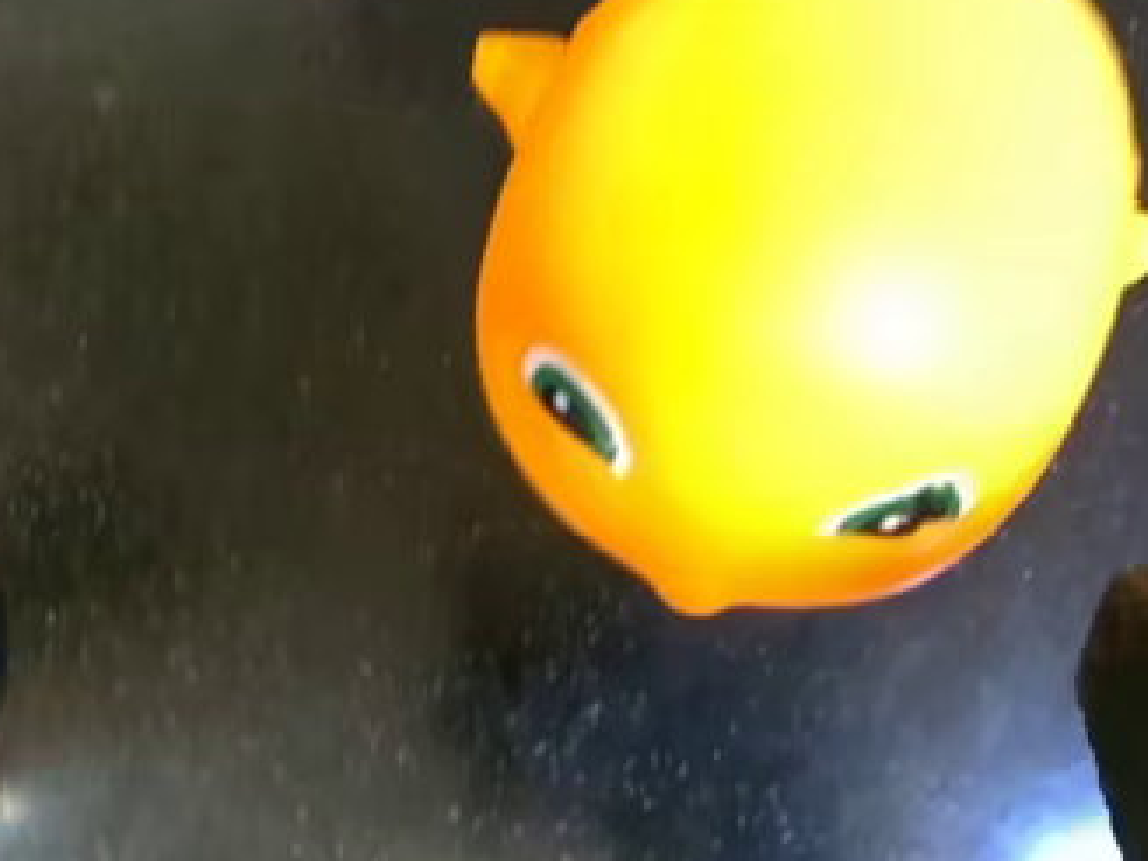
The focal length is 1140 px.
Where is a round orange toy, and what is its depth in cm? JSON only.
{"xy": [810, 288], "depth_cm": 8.9}
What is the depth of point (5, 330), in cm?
24.8
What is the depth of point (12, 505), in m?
0.240
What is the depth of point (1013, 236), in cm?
9.2
